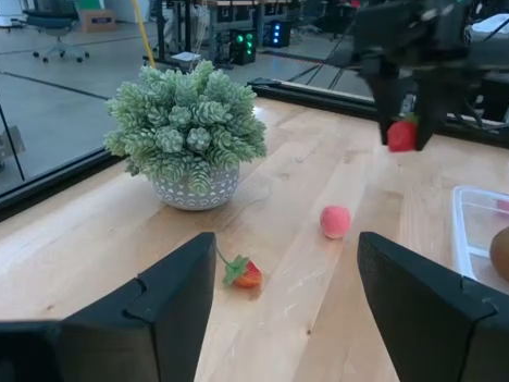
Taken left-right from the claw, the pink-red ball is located 6 centimetres to the right.
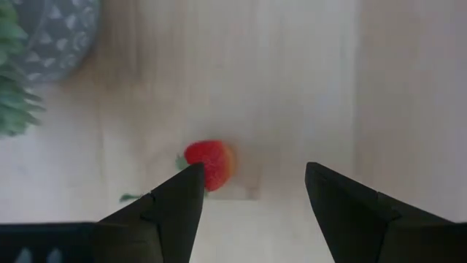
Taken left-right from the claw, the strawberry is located 2 centimetres to the left.
